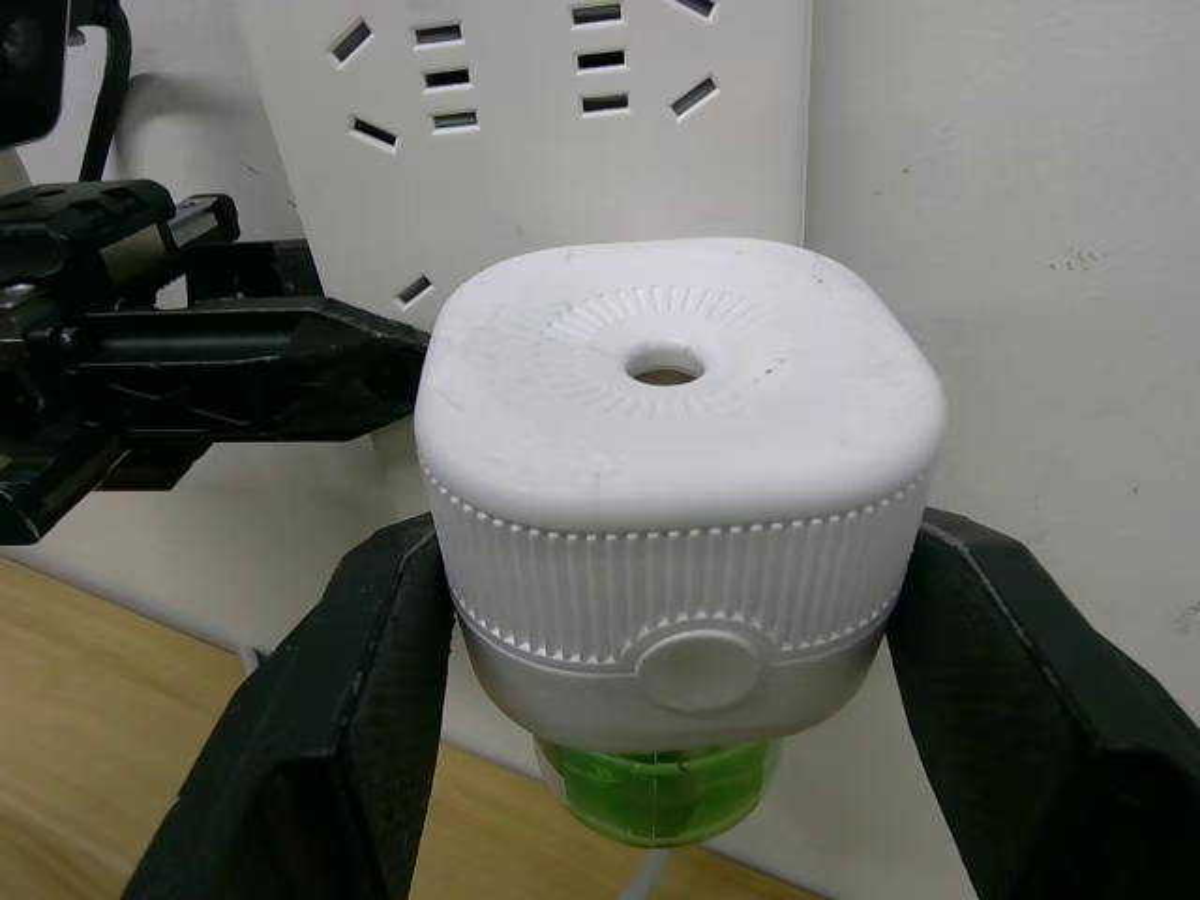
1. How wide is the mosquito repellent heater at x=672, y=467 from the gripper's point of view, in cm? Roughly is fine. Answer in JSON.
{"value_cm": 5}
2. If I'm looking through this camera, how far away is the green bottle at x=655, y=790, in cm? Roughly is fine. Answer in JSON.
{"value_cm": 10}
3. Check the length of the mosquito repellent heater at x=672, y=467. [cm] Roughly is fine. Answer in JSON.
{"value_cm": 9}
